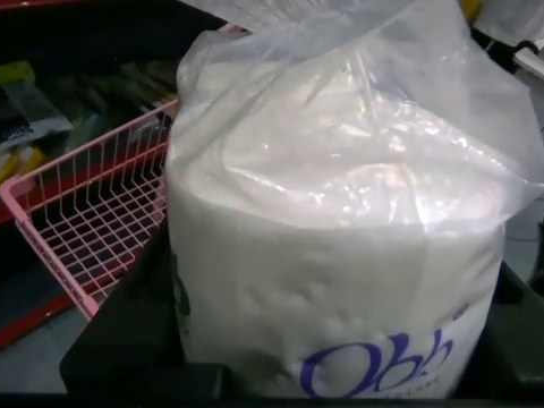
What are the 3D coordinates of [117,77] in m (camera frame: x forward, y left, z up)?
(1.017, 0.421, 0.344)

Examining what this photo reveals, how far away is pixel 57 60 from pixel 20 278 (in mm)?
617

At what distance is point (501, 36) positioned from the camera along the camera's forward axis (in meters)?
1.38

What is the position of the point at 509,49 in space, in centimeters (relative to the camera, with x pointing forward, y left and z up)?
(138.9, -89.7, 58.6)

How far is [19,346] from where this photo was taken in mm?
1048

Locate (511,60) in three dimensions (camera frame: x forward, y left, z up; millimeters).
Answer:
(1397, -911, 546)

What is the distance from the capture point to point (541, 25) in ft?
4.41

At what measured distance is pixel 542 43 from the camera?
139.7 centimetres

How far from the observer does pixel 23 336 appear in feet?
3.45

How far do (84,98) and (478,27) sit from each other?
4.609 ft

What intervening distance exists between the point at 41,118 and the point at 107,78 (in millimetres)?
265

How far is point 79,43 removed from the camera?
3.071ft

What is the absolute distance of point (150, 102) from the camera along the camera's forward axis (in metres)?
0.98

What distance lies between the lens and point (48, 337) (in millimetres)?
1078

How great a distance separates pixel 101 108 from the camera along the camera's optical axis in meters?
0.90
